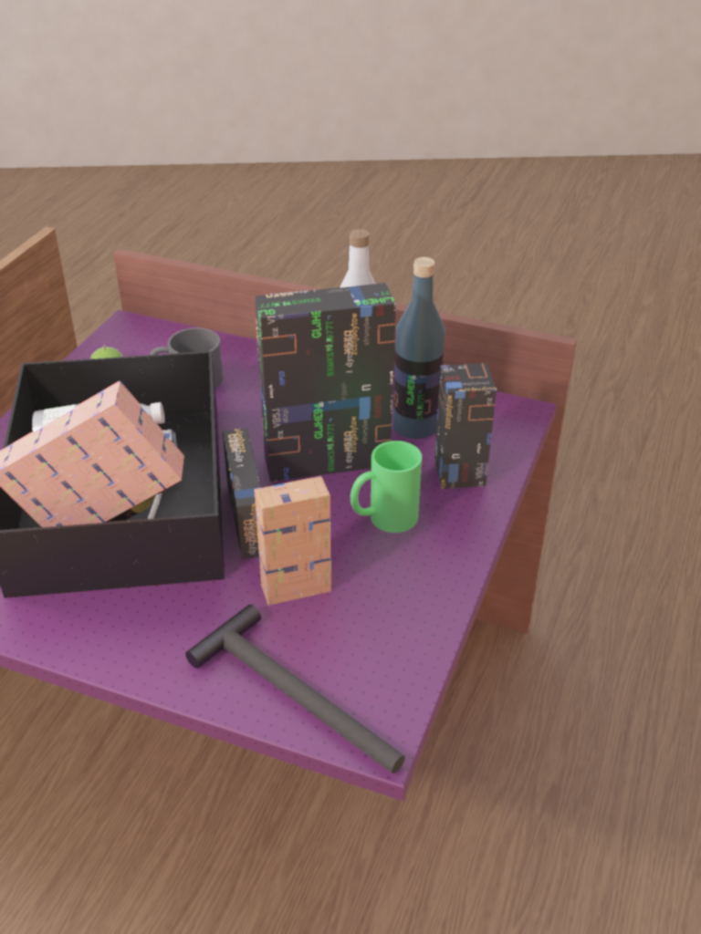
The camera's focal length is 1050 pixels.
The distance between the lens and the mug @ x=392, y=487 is one hundred forty-eight centimetres.
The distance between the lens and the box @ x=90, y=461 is one hundred thirty-eight centimetres.
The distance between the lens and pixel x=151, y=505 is one hundred fifty-eight centimetres.
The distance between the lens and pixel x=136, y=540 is one hundred forty centimetres.
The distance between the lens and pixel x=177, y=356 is one hundred sixty-nine centimetres.
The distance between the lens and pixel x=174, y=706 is one hundred twenty-nine centimetres.
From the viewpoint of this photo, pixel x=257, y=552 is one hundred forty-nine centimetres away.
